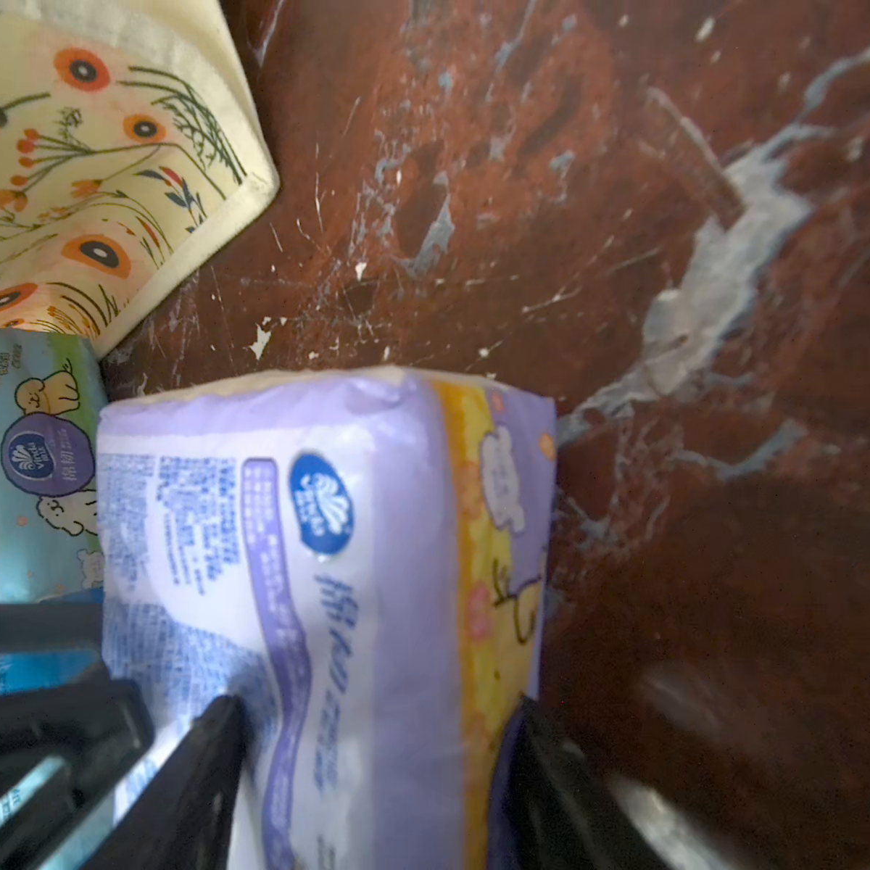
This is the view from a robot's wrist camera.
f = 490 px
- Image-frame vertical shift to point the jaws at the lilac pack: up
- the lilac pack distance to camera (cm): 6.8
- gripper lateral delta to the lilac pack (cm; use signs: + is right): -0.7
